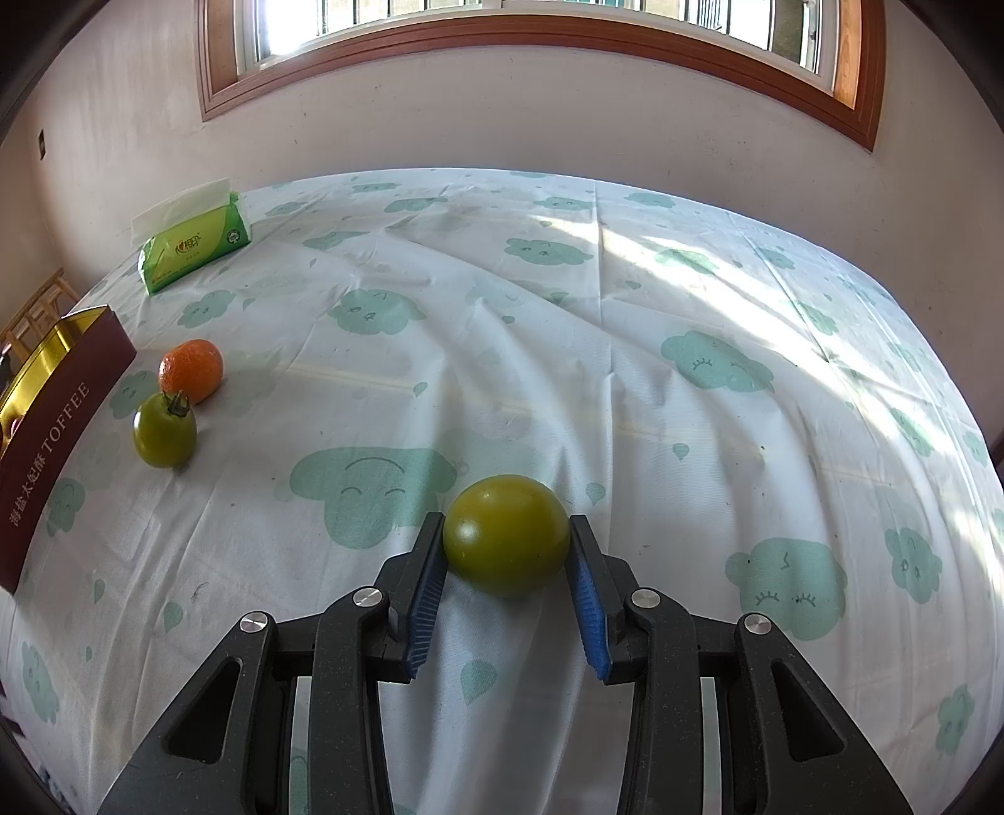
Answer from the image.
Which of the green tomato @ 507,525 or the mandarin @ 193,366 does not have the other one to its left, from the camera's view? the mandarin
With a dark bar growing down from the image's top, would the mandarin @ 193,366 stay uncovered longer than the green tomato @ 507,525? no
Which of the green tomato @ 507,525 or the mandarin @ 193,366 could the wrist camera touch with a longer straight move? the mandarin
False or true: from the camera, it is false that the green tomato @ 507,525 is left of the mandarin @ 193,366? true
